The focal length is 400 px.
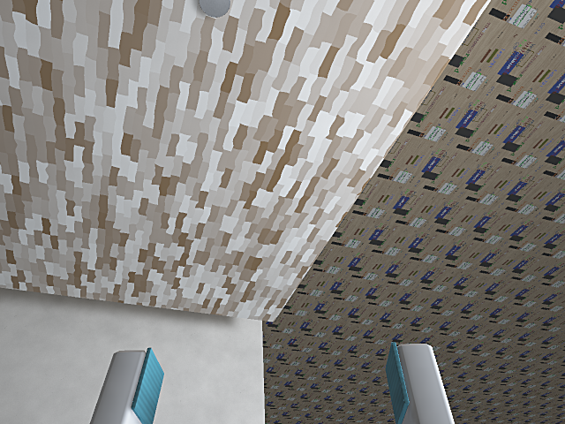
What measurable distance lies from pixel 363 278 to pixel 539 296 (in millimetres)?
1051

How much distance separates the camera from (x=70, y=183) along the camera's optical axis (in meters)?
0.398

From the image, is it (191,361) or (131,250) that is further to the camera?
(191,361)

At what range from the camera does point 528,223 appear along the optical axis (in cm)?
176.2

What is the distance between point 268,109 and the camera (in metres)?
0.352

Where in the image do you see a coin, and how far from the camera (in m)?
[214,7], 0.288 m

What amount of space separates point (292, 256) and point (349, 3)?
298 millimetres

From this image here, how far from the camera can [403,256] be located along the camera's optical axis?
1.883m

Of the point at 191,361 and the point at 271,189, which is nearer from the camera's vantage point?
the point at 271,189

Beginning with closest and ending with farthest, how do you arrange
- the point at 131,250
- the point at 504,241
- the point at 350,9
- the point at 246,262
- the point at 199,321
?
the point at 350,9 → the point at 131,250 → the point at 246,262 → the point at 199,321 → the point at 504,241

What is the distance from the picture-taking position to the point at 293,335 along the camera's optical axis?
2377 millimetres

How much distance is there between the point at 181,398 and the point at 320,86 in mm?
482

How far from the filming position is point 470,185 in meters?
1.577

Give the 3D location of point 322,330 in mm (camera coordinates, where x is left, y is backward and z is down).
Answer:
(-234, -2359, 692)

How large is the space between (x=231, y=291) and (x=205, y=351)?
155 mm

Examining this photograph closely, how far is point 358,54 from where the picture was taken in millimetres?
321

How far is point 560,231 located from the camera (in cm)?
182.1

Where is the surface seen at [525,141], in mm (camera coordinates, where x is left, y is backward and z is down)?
(-863, -1435, -249)
